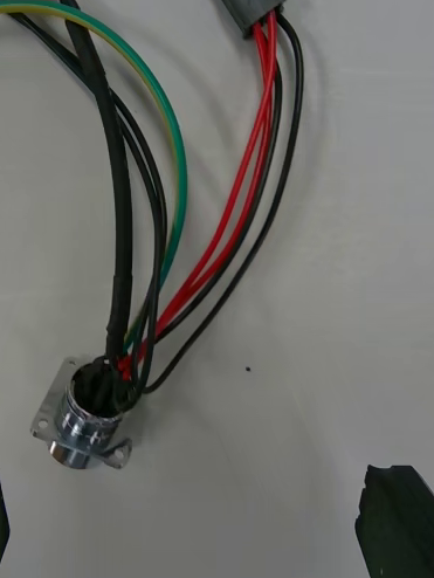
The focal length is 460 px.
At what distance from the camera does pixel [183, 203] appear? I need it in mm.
The camera is 148 mm from pixel [183, 203].

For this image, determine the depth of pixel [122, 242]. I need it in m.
0.149 m from the camera.

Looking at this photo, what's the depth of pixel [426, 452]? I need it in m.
Estimated at 0.165 m.

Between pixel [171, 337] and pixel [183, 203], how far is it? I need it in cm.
It's about 4.9 cm.

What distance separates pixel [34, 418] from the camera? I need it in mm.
Pixel [34, 418] sits about 178 mm away.

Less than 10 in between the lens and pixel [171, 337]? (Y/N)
Y.

